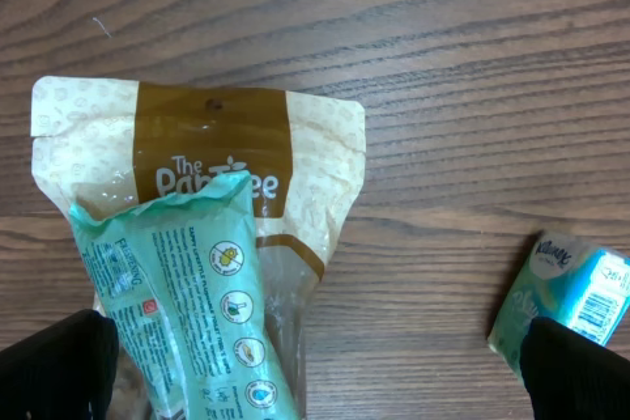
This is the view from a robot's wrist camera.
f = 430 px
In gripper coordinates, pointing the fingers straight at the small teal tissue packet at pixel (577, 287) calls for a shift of 4.8 in right and 2.2 in down.
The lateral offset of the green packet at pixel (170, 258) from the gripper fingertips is 2.1 in left.
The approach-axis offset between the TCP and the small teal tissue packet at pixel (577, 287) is 3.3 in.
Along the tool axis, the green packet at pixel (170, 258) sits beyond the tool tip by 2.4 in.
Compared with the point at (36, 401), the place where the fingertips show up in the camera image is higher.
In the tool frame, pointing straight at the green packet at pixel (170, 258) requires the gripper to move down.
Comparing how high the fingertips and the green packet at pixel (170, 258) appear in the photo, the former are lower.
